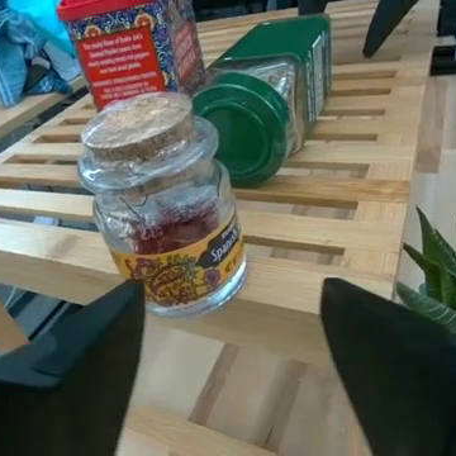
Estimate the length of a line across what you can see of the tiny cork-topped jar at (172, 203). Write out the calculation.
Actual size ≈ 4.3 cm
Edges: (97, 224), (229, 188)
Size in pixels = √((229 - 97)² + (224 - 188)²) = 137 px
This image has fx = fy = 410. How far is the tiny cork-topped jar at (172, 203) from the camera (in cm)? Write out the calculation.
Distance from the camera = focal length × actual size / size in pixels = 410 × 4.3 / 137 = 12.9 cm
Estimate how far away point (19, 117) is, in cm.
107.6
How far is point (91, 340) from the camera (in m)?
0.071
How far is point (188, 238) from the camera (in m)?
0.122
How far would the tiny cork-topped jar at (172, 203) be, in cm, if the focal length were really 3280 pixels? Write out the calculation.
Distance from the camera = focal length × actual size / size in pixels = 3280 × 4.3 / 137 = 102.9 cm
